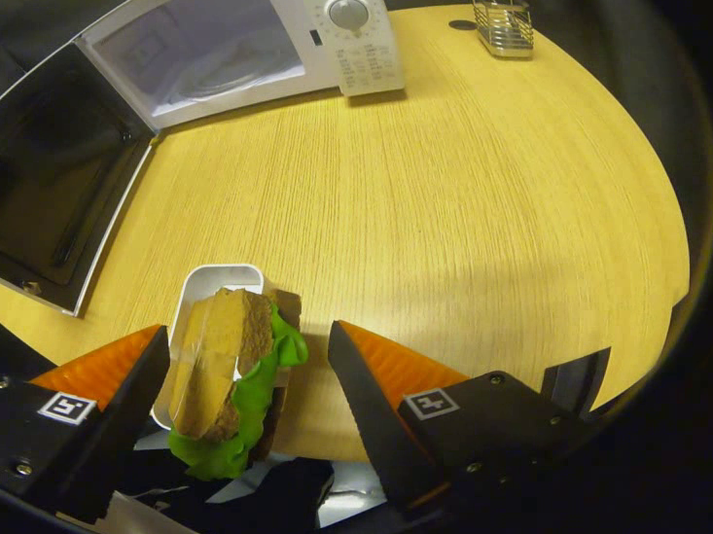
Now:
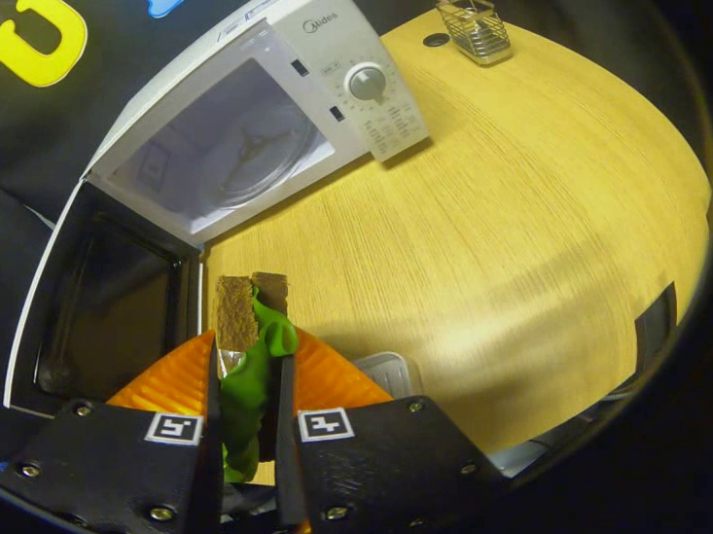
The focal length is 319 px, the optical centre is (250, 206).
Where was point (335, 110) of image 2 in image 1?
[314, 33]
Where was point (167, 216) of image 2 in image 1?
[137, 95]
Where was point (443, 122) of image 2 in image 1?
[425, 84]
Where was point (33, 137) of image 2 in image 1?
[55, 16]
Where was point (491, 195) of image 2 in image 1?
[439, 159]
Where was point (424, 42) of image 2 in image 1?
[450, 23]
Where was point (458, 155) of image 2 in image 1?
[425, 116]
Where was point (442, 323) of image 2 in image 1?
[332, 266]
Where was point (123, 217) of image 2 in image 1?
[92, 87]
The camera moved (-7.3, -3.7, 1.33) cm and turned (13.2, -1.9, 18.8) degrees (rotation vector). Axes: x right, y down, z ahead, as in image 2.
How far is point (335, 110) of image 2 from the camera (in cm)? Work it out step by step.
In image 1: (314, 33)
Lens distortion: too large to triangulate
Depth by eye ≈ 32.2 cm
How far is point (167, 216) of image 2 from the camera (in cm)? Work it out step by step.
In image 1: (137, 95)
Lens distortion: too large to triangulate
Depth by eye ≈ 43.8 cm
